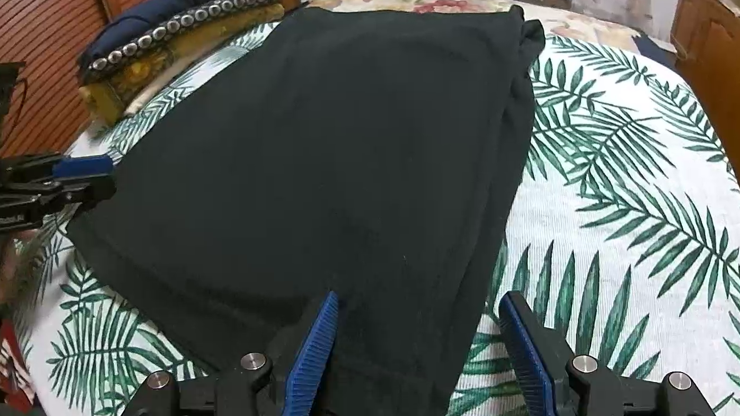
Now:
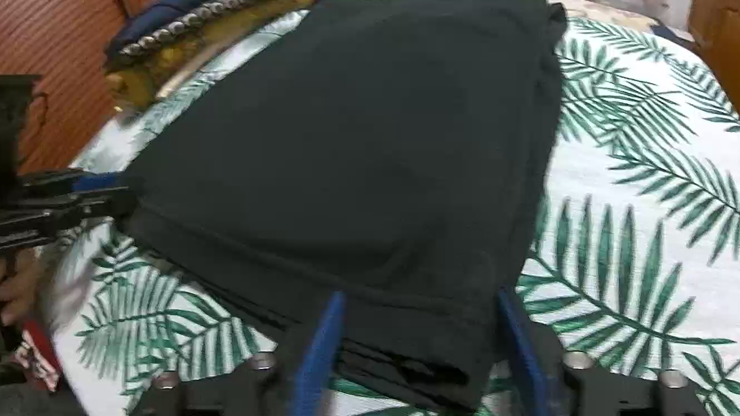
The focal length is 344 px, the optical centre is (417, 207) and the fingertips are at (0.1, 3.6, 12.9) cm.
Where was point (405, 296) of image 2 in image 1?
[346, 357]
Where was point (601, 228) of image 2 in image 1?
[563, 279]
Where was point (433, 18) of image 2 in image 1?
[401, 38]
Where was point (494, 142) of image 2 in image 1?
[449, 185]
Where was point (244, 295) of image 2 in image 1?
[192, 341]
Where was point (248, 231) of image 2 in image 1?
[196, 275]
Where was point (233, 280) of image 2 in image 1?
[181, 325]
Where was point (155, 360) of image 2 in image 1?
[118, 396]
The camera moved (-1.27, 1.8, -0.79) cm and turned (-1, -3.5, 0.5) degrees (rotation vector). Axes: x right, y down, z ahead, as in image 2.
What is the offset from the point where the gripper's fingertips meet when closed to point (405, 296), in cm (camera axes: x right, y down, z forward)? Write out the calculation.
In image 1: (346, 357)
Lens distortion: too large to triangulate
Estimated depth ≈ 11.7 cm
Right of the camera = (x − centre x) × depth / focal length = (405 − 417) × 11.7 / 344 = -0.4 cm
Down from the camera = (y − centre y) × depth / focal length = (296 − 207) × 11.7 / 344 = 3.0 cm
Offset = (right, down, depth) − fingertips = (-0.4, 3.0, 11.7) − (0.1, 3.6, 12.9) = (-0.5, -0.6, -1.2) cm
Between the fingers? yes
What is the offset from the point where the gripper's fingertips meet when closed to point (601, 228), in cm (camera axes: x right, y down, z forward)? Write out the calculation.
In image 1: (563, 279)
Lens distortion: too large to triangulate
Estimated depth ≈ 13.7 cm
Right of the camera ≈ 8.2 cm
Down from the camera ≈ 0.9 cm
Offset = (right, down, depth) − fingertips = (8.2, 0.9, 13.7) − (0.1, 3.6, 12.9) = (8.1, -2.7, 0.8) cm
Between the fingers? no
